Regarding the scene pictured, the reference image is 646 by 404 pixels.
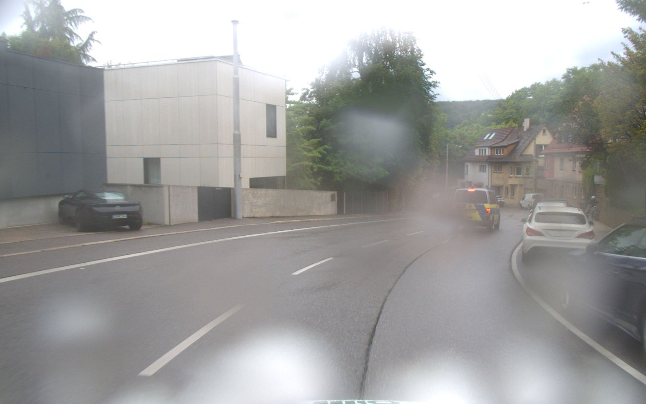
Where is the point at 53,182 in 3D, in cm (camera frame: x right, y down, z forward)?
(-992, -54, 1962)

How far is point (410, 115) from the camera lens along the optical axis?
1540 inches

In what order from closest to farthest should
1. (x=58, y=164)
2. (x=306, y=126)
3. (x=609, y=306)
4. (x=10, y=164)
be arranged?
(x=609, y=306), (x=10, y=164), (x=58, y=164), (x=306, y=126)

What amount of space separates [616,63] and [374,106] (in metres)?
23.2

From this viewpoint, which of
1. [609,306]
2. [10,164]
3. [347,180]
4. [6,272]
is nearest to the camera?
[609,306]

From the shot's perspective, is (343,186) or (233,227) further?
(343,186)

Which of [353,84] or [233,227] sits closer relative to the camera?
[233,227]

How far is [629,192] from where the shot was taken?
2364 cm

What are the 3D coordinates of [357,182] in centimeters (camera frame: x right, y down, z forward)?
(216, -111, 4005)

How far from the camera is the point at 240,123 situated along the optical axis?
27.9 meters

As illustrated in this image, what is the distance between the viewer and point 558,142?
2311cm

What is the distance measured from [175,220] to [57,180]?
438 centimetres

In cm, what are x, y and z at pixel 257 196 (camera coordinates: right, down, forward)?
(-346, -12, 2651)

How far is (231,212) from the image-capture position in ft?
79.8

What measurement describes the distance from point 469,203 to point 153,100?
16.4 metres

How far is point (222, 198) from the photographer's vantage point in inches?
932

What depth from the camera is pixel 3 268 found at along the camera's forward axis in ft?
32.9

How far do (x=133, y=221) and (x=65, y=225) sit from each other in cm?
386

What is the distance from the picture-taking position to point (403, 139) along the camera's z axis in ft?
132

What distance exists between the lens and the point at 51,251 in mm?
12630

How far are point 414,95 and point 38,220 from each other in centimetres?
2740

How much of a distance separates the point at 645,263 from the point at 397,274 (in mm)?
5787

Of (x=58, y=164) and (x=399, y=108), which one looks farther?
(x=399, y=108)
